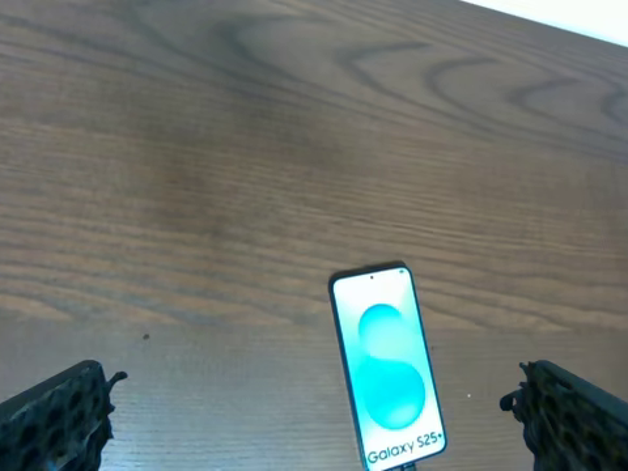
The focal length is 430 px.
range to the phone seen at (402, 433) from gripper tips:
11.3 inches.
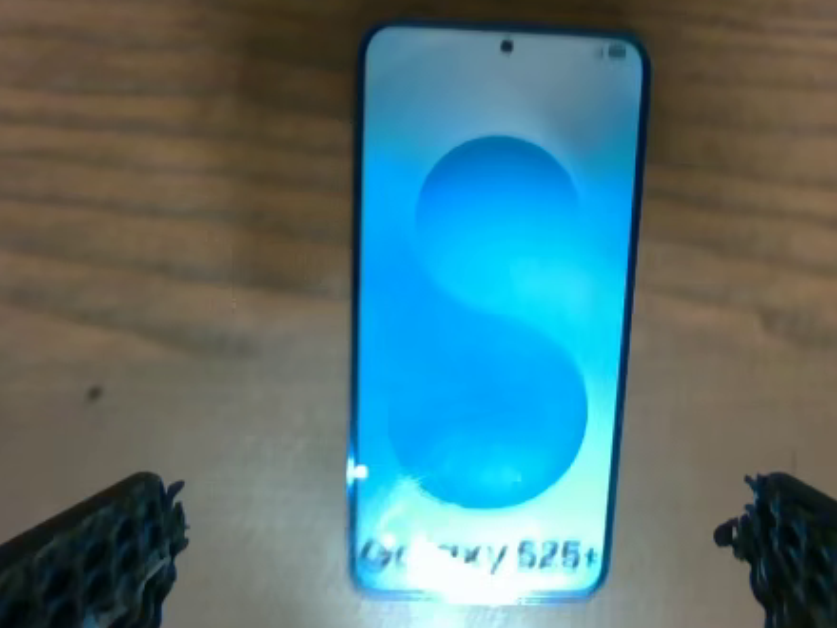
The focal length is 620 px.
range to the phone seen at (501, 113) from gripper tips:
3.9 inches.
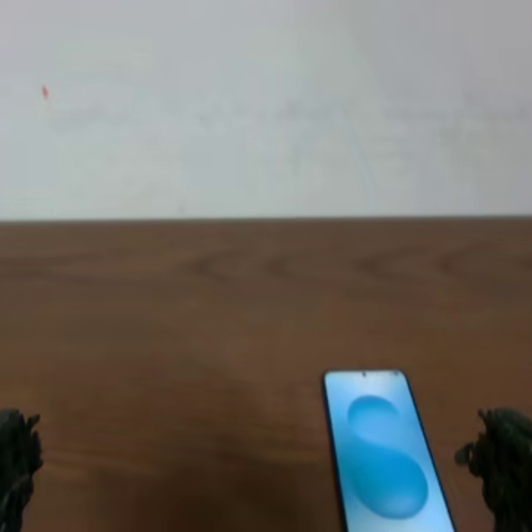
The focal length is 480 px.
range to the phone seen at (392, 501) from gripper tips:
11.4 inches.
